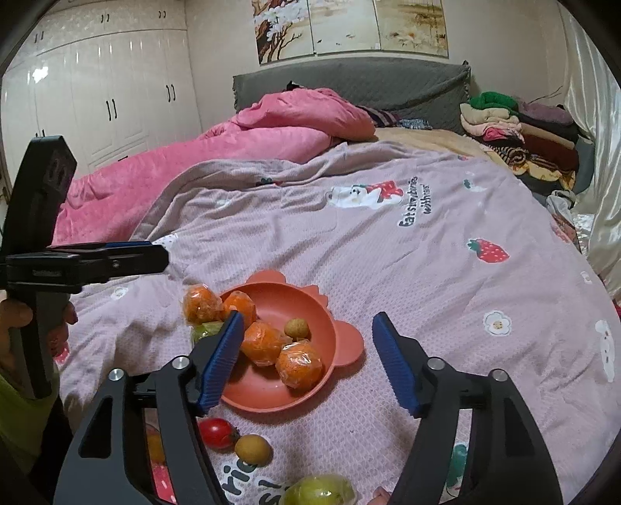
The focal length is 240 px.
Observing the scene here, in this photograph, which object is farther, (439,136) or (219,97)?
(219,97)

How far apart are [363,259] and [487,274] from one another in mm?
168

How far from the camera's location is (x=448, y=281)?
0.788 ft

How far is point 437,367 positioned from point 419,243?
0.270 meters

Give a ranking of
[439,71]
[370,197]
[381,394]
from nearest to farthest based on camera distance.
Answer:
[381,394], [370,197], [439,71]

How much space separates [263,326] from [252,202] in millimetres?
307

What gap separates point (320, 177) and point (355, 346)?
0.439m

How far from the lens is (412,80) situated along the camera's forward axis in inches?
53.49

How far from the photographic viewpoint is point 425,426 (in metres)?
0.048

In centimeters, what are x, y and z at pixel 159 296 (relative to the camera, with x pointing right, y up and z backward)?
(-20.5, -5.5, -28.2)

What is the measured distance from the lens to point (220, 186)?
45.9cm

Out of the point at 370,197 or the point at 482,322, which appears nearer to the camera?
the point at 482,322

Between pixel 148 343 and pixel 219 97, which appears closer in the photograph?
pixel 148 343

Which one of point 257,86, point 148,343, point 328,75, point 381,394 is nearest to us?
point 381,394

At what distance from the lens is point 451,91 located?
1265 mm

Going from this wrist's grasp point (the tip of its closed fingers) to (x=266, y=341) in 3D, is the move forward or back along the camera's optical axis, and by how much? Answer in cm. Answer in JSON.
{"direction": "forward", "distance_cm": 6.2}

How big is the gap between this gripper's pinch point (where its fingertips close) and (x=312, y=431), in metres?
0.097

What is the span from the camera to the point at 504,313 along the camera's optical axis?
18.4cm

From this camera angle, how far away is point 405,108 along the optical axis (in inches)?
58.60

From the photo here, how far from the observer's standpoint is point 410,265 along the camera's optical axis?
0.903ft

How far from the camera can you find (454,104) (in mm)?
1311

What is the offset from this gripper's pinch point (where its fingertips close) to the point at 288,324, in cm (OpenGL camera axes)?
(-2.0, -3.0, -9.3)

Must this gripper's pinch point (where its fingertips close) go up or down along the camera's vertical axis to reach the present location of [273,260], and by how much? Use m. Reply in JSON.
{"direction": "up", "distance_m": 0.032}

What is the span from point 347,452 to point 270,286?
0.620ft

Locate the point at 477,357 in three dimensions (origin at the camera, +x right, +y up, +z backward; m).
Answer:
(0.152, -0.091, -0.159)

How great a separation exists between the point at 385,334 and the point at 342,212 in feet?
1.047

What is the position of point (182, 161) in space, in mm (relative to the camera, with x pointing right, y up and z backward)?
(-286, 218, -462)
